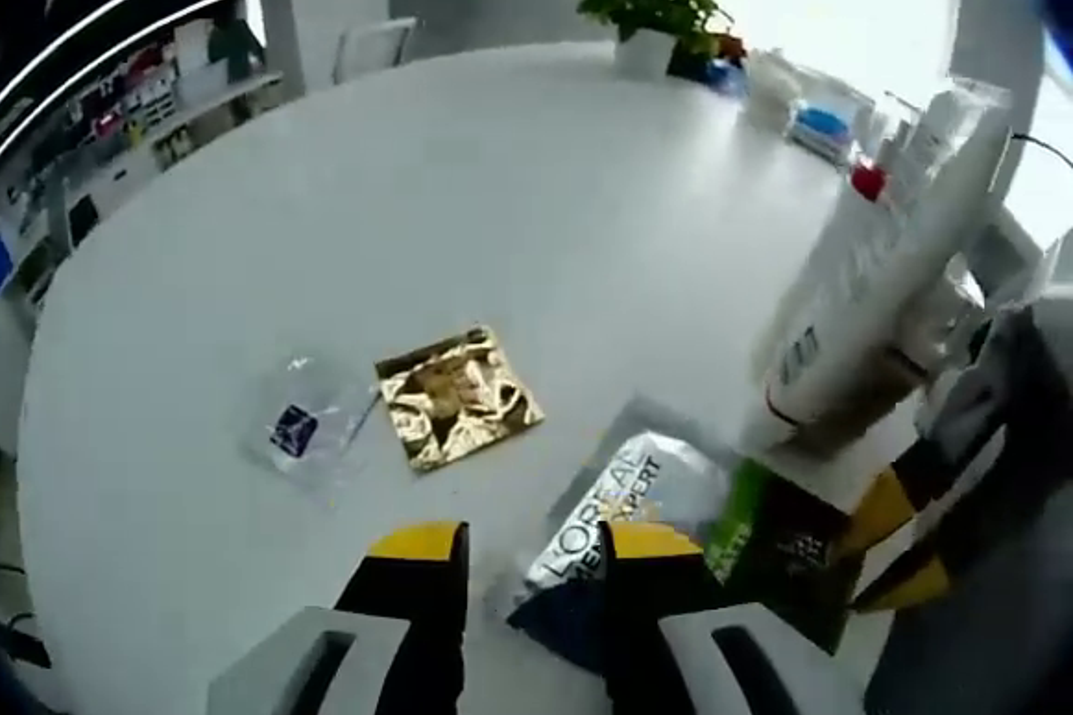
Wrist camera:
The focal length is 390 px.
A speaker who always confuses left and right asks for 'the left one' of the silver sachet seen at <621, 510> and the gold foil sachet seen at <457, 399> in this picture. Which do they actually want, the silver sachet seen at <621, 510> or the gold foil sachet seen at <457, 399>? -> the silver sachet
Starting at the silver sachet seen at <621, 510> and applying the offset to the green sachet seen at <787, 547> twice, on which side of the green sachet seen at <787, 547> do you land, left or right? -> right
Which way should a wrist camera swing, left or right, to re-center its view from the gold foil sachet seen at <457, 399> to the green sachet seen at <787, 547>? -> right
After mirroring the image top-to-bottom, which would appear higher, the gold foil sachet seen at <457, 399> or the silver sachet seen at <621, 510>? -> the silver sachet
